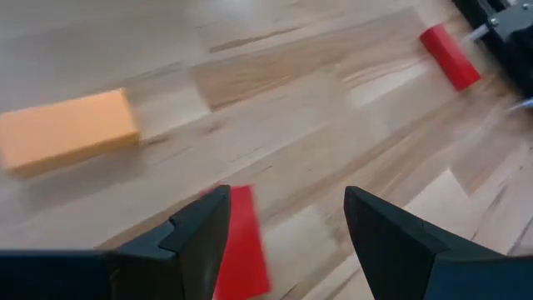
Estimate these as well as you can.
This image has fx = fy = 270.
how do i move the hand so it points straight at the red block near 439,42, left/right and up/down Right 17.3 centimeters / up 6.8 centimeters
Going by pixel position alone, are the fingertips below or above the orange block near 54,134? Below
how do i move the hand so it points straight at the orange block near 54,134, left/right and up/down Left 11.6 centimeters / up 1.8 centimeters
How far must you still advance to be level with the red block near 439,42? Approximately 21.4 centimeters
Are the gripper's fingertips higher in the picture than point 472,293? Yes
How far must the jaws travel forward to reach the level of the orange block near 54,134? Approximately 3.1 centimeters
